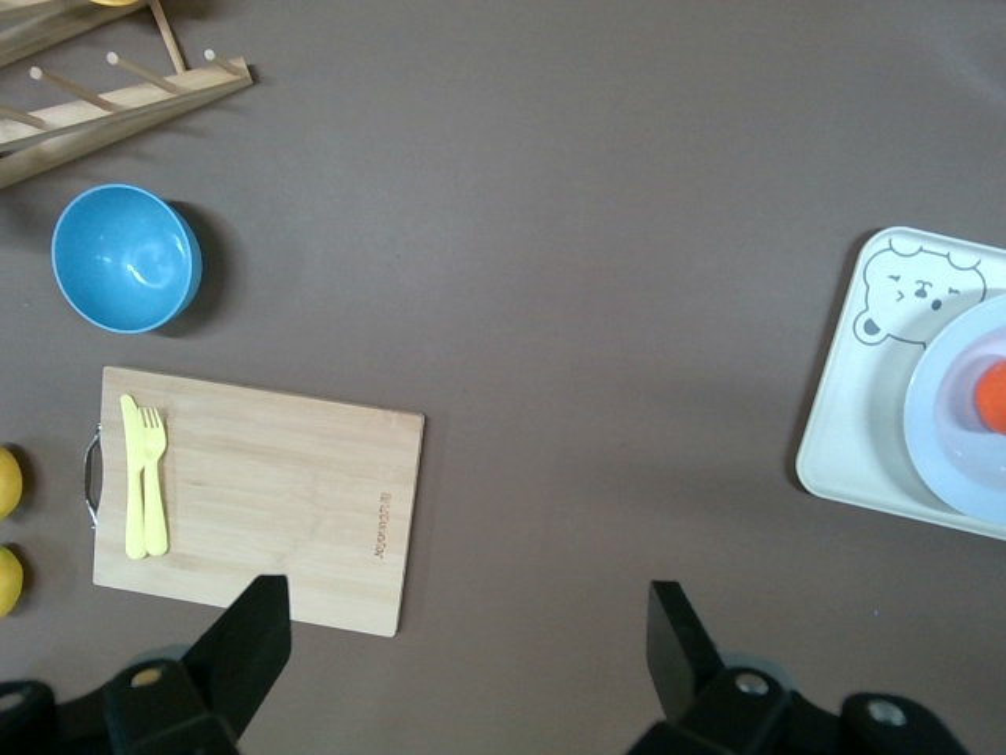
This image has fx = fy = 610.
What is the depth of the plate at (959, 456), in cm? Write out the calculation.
Real span ≈ 18.5 cm
Edge pixels: (954, 320), (954, 508)
Apparent span = 508 - 320 = 188 px
Depth = focal length · real span / apparent span = 610 · 18.5 / 188 = 60.0 cm
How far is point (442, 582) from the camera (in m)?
0.636
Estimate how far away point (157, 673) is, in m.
0.105
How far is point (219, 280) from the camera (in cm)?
60.6
